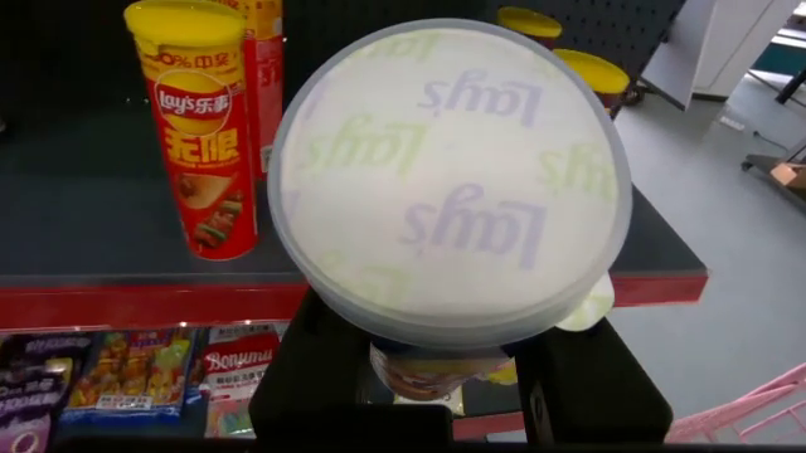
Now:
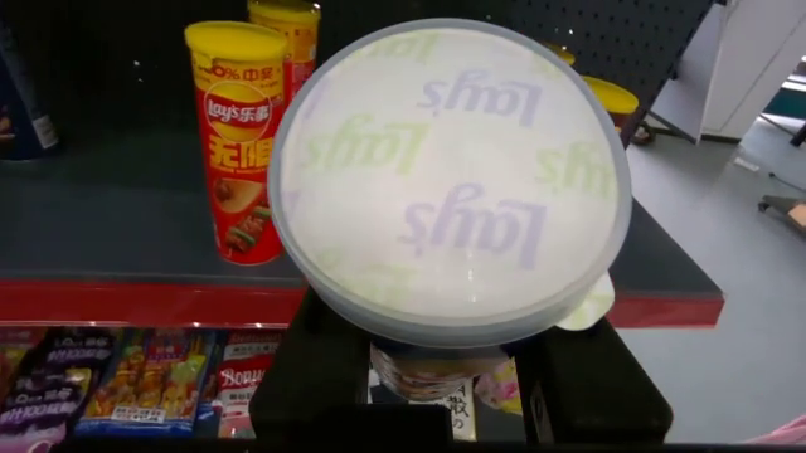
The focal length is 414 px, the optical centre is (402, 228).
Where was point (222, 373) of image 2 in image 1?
[207, 357]
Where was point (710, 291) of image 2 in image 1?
[695, 268]
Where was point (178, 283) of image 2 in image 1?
[146, 284]
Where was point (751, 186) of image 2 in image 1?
[735, 146]
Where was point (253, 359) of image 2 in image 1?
[239, 341]
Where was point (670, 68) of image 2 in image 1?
[662, 34]
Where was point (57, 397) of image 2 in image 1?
[38, 388]
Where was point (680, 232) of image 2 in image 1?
[665, 193]
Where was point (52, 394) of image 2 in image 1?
[33, 385]
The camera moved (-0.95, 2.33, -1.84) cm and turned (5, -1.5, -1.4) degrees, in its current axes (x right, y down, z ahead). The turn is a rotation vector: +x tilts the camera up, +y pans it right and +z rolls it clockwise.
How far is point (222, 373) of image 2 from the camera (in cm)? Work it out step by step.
Match in image 1: (207, 357)
Lens distortion: small
With the camera's turn undone = (207, 357) rotated by (-5, 1.5, 1.4) degrees = (211, 391)
Disparity in y = 391 - 373 = 18 px
Pixels from centre = 391 - 228 = 163 px
Depth = (focal length × move down - pixels from centre × move ahead) / disparity = (414 × 2.33 - 163 × (-1.84)) / 18 = (964.62 - (-299.92)) / 18 = 1264.54 / 18 = 70.3 cm
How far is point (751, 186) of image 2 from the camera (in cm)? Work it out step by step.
Match in image 1: (735, 146)
Lens distortion: small
With the camera's turn undone = (735, 146) rotated by (-5, 1.5, 1.4) degrees = (750, 190)
Disparity in y = 190 - 186 = 4 px, too small to triangulate
Depth ≈ 302.8 cm
